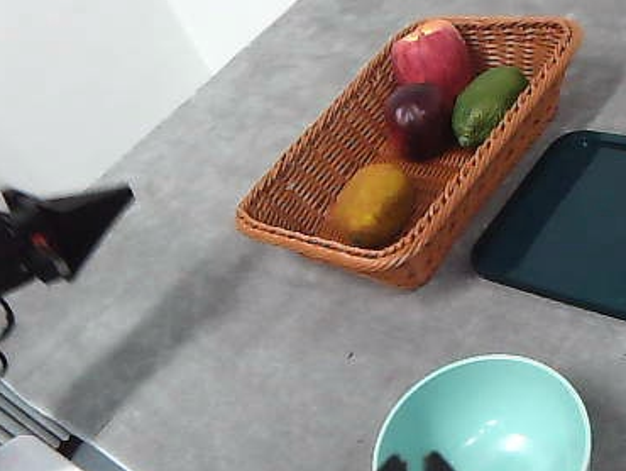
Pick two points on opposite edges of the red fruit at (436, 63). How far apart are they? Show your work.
Physical size ≈ 6.4 cm
Endpoints: (405, 84), (466, 44)
Apparent size = √((466 − 405)² + (84 − 44)²) = 73 px
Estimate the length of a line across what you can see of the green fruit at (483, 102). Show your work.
Physical size ≈ 7.2 cm
Endpoints: (457, 136), (512, 67)
Apparent size = √((512 − 457)² + (136 − 67)²) = 88 px
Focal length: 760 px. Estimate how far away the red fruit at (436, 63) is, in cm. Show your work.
Depth = focal length × physical size ÷ apparent size = 760 × 6.4 ÷ 73 = 66.6 cm
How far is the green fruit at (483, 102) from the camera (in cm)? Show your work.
Depth = focal length × physical size ÷ apparent size = 760 × 7.2 ÷ 88 = 62.2 cm
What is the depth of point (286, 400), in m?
0.554
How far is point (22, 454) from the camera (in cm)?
61.3
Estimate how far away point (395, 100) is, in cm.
64.3
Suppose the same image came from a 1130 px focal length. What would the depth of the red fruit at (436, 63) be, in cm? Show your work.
Depth = focal length × physical size ÷ apparent size = 1130 × 6.4 ÷ 73 = 99.1 cm
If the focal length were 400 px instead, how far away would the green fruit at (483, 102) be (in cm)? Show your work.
Depth = focal length × physical size ÷ apparent size = 400 × 7.2 ÷ 88 = 32.7 cm
